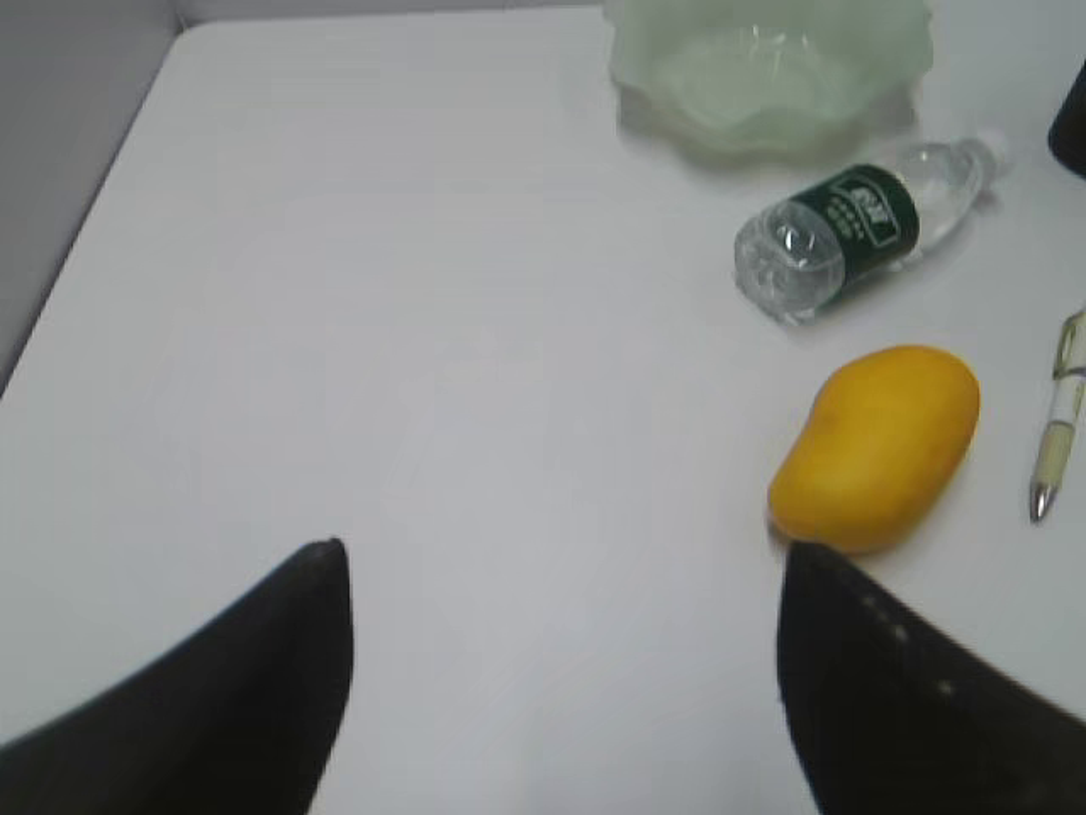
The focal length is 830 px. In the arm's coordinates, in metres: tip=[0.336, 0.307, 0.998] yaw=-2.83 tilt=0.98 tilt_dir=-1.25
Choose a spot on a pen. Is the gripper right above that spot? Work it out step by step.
Pen: pixel (1069, 372)
Where the gripper would land: below the picture
Error right in the picture ≈ 0.246 m
Error up in the picture ≈ 0.198 m
Picture right, in the arm's axes = (cos(yaw), sin(yaw)) = (cos(-2.83), sin(-2.83)) = (-0.952, -0.307)
Picture up, in the arm's axes = (-sin(yaw), cos(yaw)) = (0.307, -0.952)
Move = error right * picture right + error up * picture up = 0.246 * (-0.952, -0.307) + 0.198 * (0.307, -0.952) = (-0.173, -0.264) m
Target = tip + move = (0.336, 0.307) + (-0.173, -0.264) = (0.163, 0.043) m
Distance to move = sqrt((-0.173)^2 + (-0.264)^2) = 0.316 m
Lined up (within 0.02 m)? 0.316 >= 0.02, so no
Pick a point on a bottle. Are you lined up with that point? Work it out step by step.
Bottle: pixel (873, 216)
Where the gripper would land: below the picture
Error right in the picture ≈ 0.157 m
Error up in the picture ≈ 0.268 m
Picture right, in the arm's axes = (cos(yaw), sin(yaw)) = (cos(-2.83), sin(-2.83)) = (-0.952, -0.307)
Picture up, in the arm's axes = (-sin(yaw), cos(yaw)) = (0.307, -0.952)
Move = error right * picture right + error up * picture up = 0.157 * (-0.952, -0.307) + 0.268 * (0.307, -0.952) = (-0.067, -0.303) m
Target = tip + move = (0.336, 0.307) + (-0.067, -0.303) = (0.269, 0.004) m
Distance to move = sqrt((-0.067)^2 + (-0.303)^2) = 0.310 m
Lined up (within 0.02 m)? 0.310 >= 0.02, so no
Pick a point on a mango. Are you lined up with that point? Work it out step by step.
Mango: pixel (884, 440)
Where the gripper would land: below the picture
Error right in the picture ≈ 0.132 m
Error up in the picture ≈ 0.136 m
Picture right, in the arm's axes = (cos(yaw), sin(yaw)) = (cos(-2.83), sin(-2.83)) = (-0.952, -0.307)
Picture up, in the arm's axes = (-sin(yaw), cos(yaw)) = (0.307, -0.952)
Move = error right * picture right + error up * picture up = 0.132 * (-0.952, -0.307) + 0.136 * (0.307, -0.952) = (-0.084, -0.170) m
Target = tip + move = (0.336, 0.307) + (-0.084, -0.170) = (0.252, 0.137) m
Distance to move = sqrt((-0.084)^2 + (-0.170)^2) = 0.190 m
Lined up (within 0.02 m)? 0.190 >= 0.02, so no
